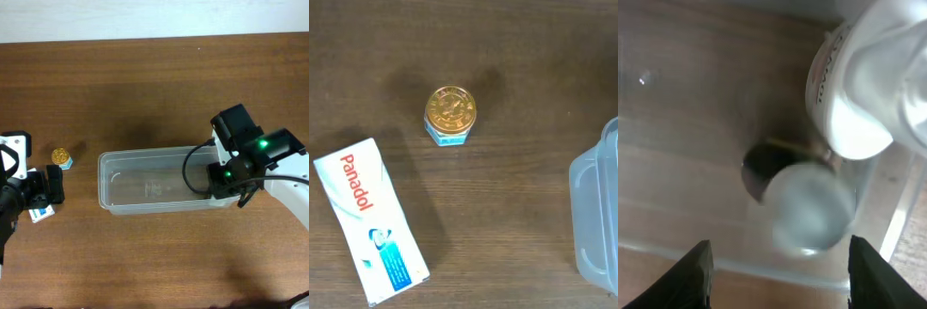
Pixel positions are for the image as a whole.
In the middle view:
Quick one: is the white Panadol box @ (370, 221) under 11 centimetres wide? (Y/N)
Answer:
Y
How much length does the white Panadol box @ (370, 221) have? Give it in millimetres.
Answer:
Roughly 120 millimetres
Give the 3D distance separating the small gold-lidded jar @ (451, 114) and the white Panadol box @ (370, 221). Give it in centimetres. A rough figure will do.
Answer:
Roughly 10 centimetres
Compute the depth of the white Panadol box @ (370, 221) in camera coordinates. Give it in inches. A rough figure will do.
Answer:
Roughly 10 inches
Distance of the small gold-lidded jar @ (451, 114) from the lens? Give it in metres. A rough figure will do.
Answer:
Roughly 0.27 metres
